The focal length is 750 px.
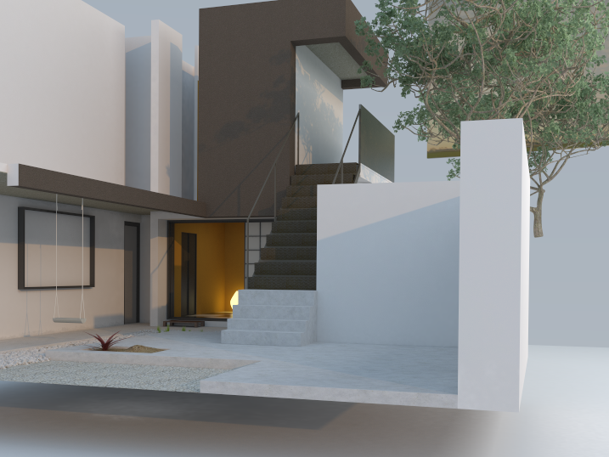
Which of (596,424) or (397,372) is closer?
(397,372)

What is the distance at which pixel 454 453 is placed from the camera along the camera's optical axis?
7.17 meters

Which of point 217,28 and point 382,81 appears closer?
point 217,28

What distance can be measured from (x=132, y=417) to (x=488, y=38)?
22.7 feet

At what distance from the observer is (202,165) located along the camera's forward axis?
13.7 m

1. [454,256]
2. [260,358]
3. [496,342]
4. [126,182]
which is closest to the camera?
[496,342]

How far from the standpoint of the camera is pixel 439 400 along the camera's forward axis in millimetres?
6136

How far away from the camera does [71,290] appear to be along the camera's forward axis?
42.5 feet

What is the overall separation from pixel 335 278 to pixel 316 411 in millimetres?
2099

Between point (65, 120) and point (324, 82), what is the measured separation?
522 centimetres

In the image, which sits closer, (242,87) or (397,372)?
(397,372)

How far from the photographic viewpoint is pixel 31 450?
23.4 ft

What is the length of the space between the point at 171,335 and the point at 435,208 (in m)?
4.49

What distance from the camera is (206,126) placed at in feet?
45.0

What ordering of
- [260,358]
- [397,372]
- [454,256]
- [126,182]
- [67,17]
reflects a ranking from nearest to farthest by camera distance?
[397,372] → [260,358] → [454,256] → [67,17] → [126,182]

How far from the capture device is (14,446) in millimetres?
7316

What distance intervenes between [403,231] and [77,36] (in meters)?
6.97

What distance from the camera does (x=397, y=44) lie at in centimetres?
1181

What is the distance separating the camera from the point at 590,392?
10.9 meters

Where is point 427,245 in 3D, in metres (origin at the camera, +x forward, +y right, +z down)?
(10.26, 1.68, 0.23)

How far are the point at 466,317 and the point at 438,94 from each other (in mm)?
12793

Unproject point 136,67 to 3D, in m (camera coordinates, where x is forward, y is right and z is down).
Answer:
(15.50, -3.41, -3.25)

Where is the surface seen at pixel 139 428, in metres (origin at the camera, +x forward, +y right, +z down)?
(8.20, -1.83, 2.22)
